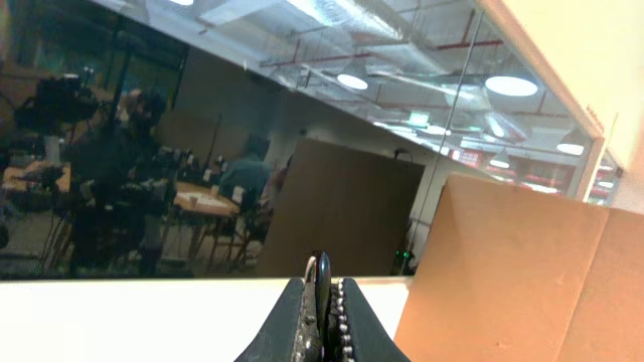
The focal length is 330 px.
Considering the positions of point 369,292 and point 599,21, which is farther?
point 599,21

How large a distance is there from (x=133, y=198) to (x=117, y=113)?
14.9cm

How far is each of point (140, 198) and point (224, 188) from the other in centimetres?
15.6

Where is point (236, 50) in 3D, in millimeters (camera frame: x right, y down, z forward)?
(-197, -293, 731)

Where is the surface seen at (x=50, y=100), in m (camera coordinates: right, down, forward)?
(-0.401, -0.119, 0.473)

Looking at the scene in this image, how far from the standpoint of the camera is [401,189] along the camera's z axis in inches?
41.38

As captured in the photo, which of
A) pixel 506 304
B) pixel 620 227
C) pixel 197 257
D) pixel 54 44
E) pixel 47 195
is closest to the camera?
pixel 54 44

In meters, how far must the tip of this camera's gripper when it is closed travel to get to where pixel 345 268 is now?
0.896

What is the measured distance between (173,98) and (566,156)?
2.392m

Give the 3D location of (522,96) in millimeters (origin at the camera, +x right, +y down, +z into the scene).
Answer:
(948, -409, 1553)

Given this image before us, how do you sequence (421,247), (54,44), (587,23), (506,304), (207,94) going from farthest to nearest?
1. (587,23)
2. (421,247)
3. (506,304)
4. (207,94)
5. (54,44)

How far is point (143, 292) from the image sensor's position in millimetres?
576

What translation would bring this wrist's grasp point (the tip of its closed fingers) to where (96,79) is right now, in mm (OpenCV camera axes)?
(-353, -191, 406)

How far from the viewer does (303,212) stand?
81.6 cm

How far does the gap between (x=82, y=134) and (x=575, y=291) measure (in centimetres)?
104.2

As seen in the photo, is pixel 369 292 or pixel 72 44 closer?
pixel 72 44

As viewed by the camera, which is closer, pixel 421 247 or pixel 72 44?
pixel 72 44

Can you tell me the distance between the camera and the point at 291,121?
2.428 ft

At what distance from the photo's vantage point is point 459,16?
1068 mm

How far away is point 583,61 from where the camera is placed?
1.509 meters

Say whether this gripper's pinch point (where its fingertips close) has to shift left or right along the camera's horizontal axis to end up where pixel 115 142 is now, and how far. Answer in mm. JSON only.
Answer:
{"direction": "left", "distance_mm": 347}

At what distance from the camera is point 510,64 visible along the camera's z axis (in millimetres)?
1307

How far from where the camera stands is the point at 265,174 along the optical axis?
72.8cm

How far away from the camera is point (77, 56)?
0.480 metres

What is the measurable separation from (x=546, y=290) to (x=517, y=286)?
2.54 inches

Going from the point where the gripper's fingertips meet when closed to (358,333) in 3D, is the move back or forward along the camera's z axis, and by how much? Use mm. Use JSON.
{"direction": "back", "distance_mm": 32}

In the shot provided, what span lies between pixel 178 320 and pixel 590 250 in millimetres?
900
